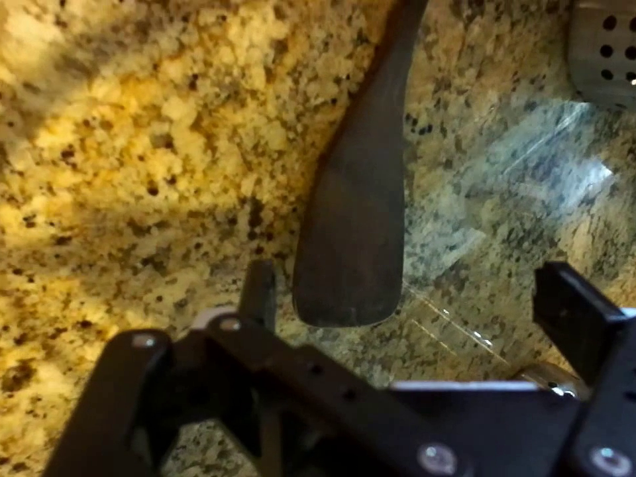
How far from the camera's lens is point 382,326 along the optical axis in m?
0.318

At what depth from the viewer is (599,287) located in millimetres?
453

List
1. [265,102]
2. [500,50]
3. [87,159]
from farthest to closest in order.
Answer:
[500,50], [265,102], [87,159]

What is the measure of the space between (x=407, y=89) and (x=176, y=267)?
0.151 meters

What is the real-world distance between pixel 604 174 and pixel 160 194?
34.5cm

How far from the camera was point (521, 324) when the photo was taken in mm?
406

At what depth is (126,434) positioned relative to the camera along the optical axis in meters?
0.082

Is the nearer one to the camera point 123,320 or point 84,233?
point 84,233

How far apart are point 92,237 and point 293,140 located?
0.101 m

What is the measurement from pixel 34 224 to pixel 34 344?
55 mm

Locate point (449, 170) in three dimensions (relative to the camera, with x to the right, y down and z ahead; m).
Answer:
(0.080, -0.041, 0.296)

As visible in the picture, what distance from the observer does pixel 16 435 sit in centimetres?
21.9

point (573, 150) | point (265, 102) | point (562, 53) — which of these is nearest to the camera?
point (265, 102)

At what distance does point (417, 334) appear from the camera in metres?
0.340

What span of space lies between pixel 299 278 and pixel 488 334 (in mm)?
200

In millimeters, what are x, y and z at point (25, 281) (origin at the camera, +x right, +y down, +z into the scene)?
(-119, 17, 198)

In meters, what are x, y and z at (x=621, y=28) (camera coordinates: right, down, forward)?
(0.171, -0.118, 0.274)

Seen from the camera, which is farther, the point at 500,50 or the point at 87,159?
the point at 500,50

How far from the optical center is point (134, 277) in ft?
0.724

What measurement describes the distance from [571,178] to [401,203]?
17.3 cm

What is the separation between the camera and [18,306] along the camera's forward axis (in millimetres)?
200

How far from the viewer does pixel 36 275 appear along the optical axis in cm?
19.9

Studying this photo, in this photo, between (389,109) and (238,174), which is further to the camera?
(389,109)
